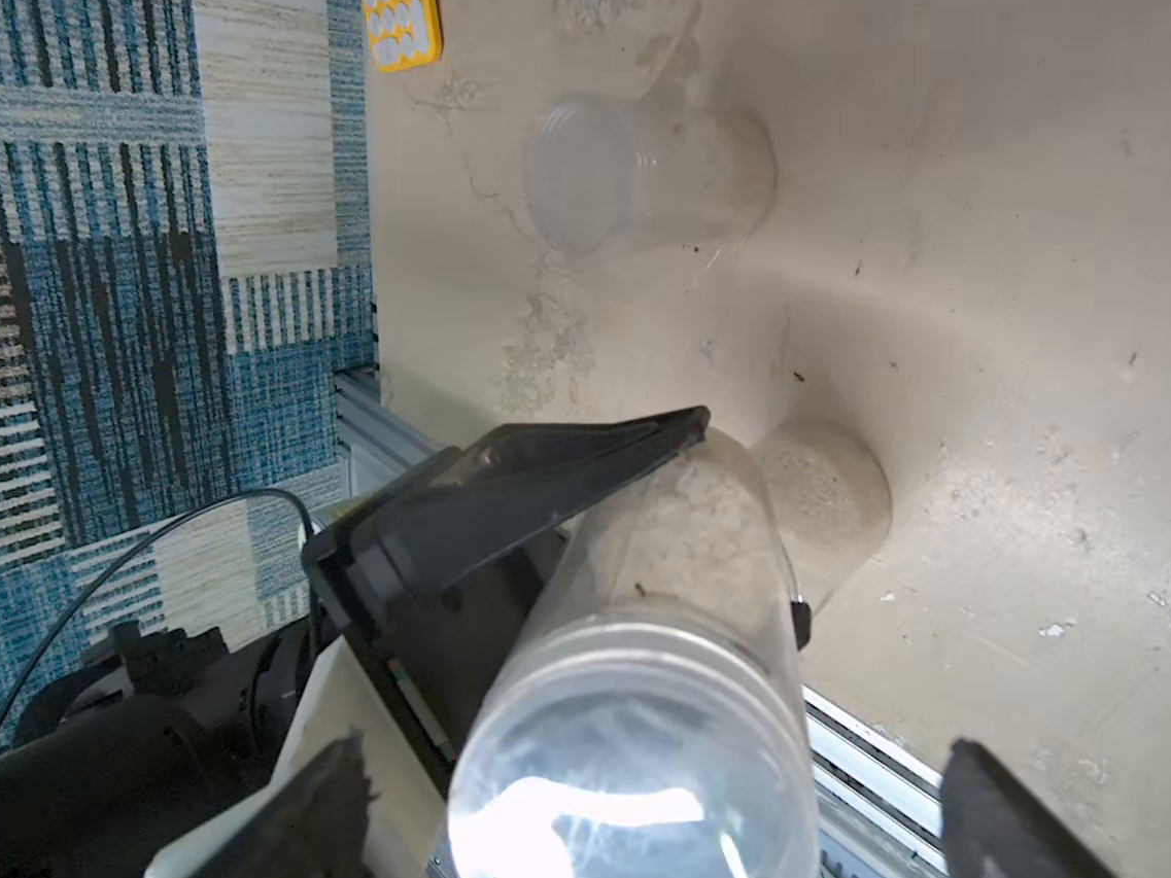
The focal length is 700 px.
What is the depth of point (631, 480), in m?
0.175
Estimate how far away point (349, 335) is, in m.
0.747
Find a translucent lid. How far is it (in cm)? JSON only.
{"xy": [628, 804], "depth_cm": 9.9}
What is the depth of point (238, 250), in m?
0.635
